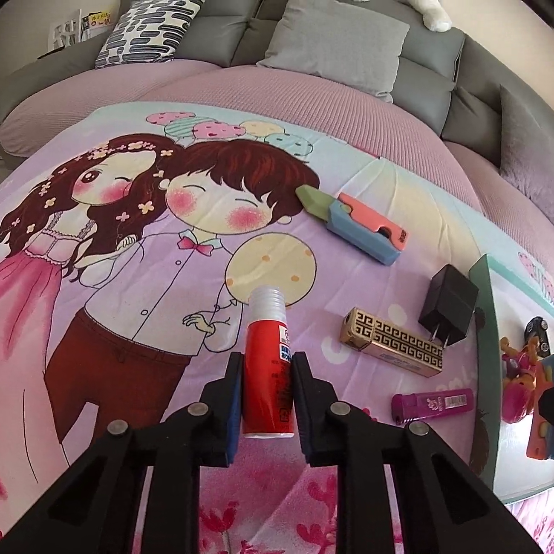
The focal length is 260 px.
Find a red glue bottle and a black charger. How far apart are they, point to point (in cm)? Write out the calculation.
Red glue bottle: at (268, 375), depth ~ 10.4 cm
Black charger: at (447, 304), depth ~ 16.2 cm
Gap across the image ~ 13.8 cm
Depth gap = 16.2 - 10.4 = 5.8 cm
Straight-line distance = sqrt(gap across the image**2 + depth gap**2) = sqrt(13.8**2 + 5.8**2) = 15.0 cm
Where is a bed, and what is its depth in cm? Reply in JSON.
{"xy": [104, 298], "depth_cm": 14.7}
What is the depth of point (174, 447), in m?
0.06
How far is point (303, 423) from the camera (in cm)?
7.9
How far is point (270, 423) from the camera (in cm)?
9.3
